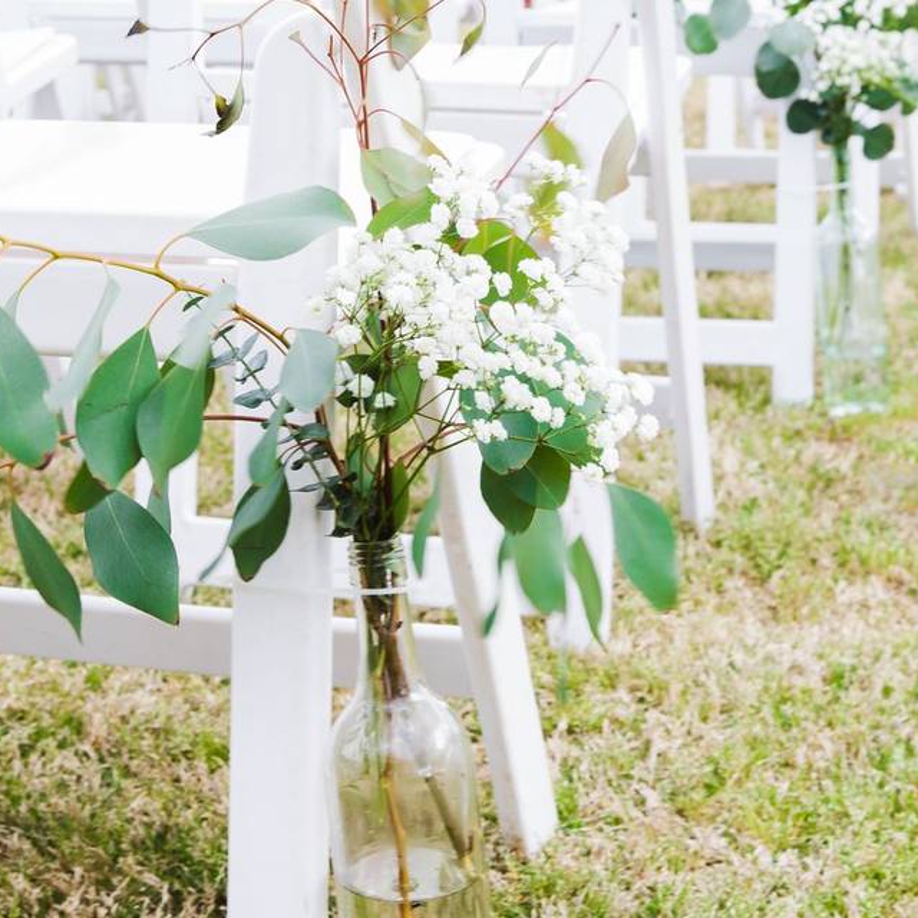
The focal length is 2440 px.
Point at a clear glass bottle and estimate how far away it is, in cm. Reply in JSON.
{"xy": [848, 304], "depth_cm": 264.3}
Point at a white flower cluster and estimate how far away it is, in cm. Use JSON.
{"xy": [492, 310], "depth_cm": 121.8}
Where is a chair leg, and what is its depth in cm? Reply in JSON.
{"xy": [497, 657], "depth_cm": 159.1}
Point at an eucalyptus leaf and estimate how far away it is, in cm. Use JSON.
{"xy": [2, 382], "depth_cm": 116.0}
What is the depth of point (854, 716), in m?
1.852
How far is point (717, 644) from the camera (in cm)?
199.5
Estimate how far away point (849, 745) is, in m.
1.812
